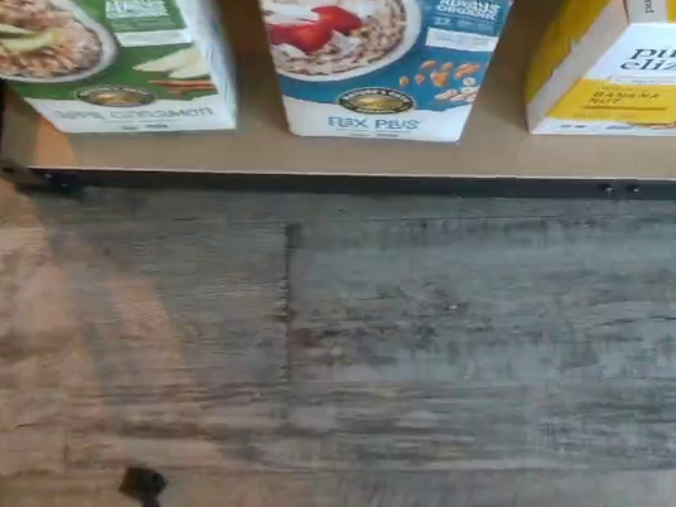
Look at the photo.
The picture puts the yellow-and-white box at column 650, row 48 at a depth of 38.8 cm.
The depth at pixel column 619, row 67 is 41.5 cm.
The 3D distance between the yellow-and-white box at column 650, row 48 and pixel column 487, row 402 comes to 32.1 cm.
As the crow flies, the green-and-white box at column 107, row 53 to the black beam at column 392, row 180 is 23.7 cm.
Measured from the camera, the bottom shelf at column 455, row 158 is 56.2 cm away.
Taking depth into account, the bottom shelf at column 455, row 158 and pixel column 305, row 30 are 19.4 cm apart.
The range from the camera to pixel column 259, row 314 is 62.7 cm.
